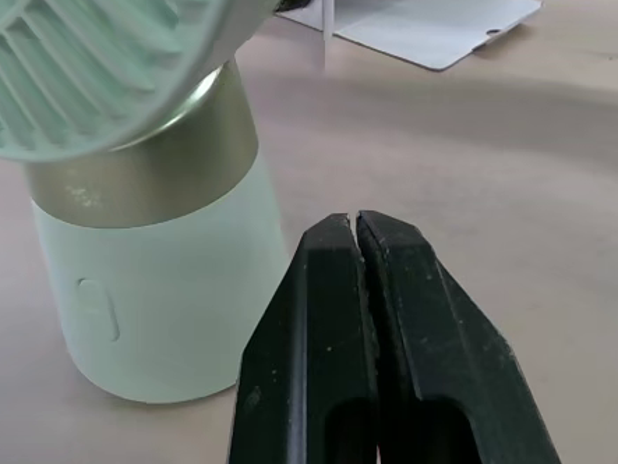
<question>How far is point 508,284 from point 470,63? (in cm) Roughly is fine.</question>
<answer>around 17 centimetres</answer>
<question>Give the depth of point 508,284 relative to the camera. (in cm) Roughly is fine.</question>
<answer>around 19 centimetres</answer>
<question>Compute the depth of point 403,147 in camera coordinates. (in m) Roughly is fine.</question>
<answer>around 0.25 metres</answer>
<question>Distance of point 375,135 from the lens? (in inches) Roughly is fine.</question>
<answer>around 10 inches</answer>
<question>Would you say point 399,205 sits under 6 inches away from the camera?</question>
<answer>nope</answer>
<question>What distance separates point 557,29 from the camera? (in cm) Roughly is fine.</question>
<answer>around 35 centimetres</answer>
